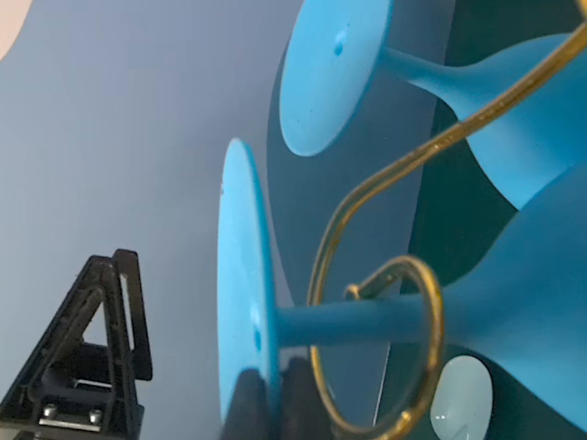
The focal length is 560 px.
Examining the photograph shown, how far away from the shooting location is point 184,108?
662 mm

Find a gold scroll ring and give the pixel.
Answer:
(379, 365)

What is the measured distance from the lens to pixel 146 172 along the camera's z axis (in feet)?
2.14

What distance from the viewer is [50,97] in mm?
603

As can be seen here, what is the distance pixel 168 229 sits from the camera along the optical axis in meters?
0.67

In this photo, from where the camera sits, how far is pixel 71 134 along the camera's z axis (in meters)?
0.62

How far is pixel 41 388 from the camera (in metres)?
0.29

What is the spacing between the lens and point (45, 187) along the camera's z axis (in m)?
0.61

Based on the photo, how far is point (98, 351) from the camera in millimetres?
315
